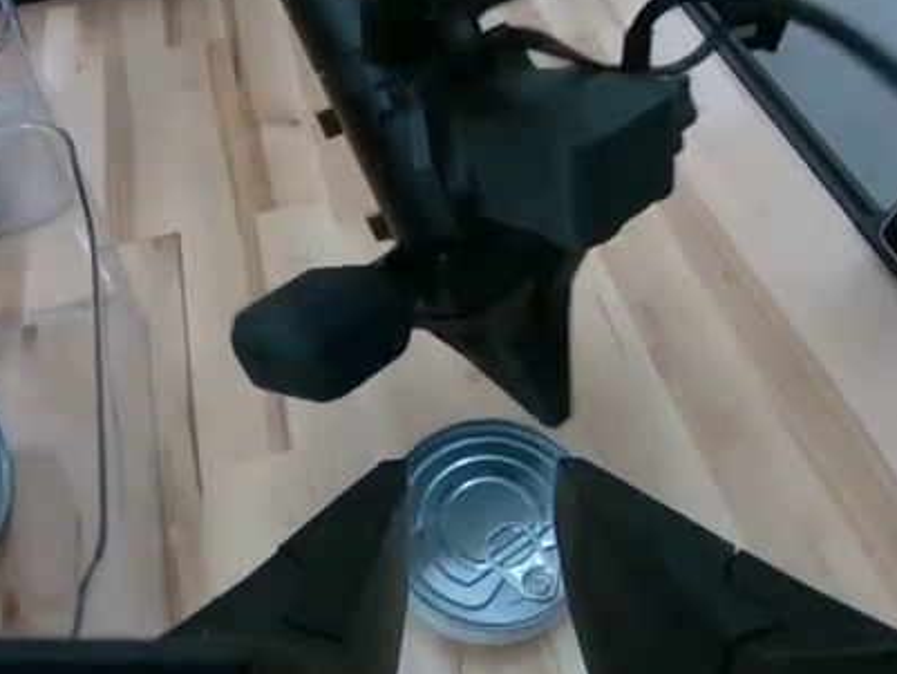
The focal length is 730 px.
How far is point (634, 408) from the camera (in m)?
0.339
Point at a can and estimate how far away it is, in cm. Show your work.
Pixel: (486, 536)
Endpoints: (485, 419), (488, 643)
Size in pixels = sqrt((488 - 485)**2 + (643 - 419)**2) = 224 px
Physical size ~ 8.5 cm
Distance = focal length * physical size / size in pixels = 730 * 8.5 / 224 = 27.7 cm
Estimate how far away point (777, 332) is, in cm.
35.8
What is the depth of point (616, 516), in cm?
8.4
